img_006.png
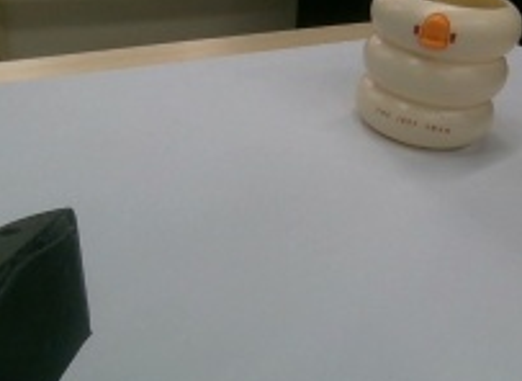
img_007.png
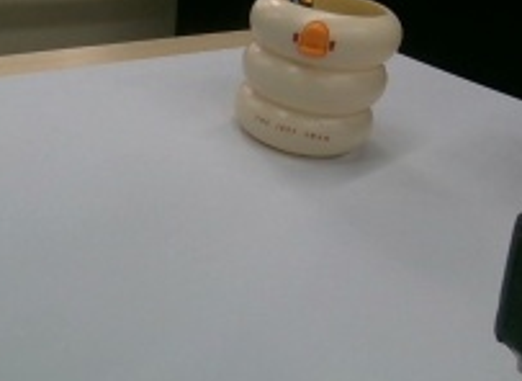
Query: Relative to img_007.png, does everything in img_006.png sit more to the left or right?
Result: Right
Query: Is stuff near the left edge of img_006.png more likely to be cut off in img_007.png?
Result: Yes
